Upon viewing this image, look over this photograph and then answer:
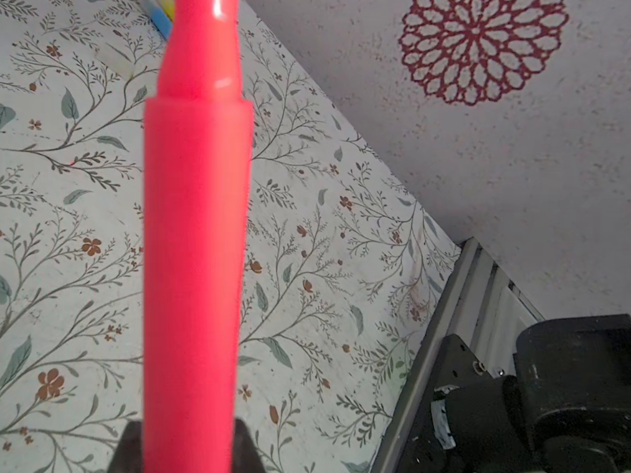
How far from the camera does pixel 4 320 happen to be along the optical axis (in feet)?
0.664

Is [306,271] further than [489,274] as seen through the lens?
No

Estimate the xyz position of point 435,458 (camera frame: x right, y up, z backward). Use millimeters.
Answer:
(86, -164, -389)

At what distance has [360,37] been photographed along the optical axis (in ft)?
2.048

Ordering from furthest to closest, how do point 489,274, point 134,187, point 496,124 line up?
point 489,274
point 496,124
point 134,187

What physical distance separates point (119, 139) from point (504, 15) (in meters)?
0.476

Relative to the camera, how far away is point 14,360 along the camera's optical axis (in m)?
0.199

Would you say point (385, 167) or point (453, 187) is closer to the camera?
point (385, 167)

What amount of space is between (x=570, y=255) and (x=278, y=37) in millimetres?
480

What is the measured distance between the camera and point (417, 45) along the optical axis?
1.987 feet

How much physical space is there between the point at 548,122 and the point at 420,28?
7.19 inches

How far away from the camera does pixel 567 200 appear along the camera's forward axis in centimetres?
61.9

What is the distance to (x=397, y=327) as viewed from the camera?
1.508 ft

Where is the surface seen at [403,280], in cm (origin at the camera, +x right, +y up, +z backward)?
(8.5, -4.4, -50.7)

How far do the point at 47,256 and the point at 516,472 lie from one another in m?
0.380

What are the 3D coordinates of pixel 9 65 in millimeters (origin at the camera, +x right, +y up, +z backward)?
(-240, 128, -273)

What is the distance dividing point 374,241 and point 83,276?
0.335m

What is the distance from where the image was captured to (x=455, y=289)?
573 millimetres

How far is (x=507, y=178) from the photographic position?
0.634 meters

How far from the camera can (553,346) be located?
0.362 m

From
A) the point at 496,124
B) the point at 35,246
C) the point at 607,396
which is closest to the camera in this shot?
the point at 35,246

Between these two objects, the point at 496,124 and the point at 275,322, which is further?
the point at 496,124

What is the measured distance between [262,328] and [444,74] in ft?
1.420
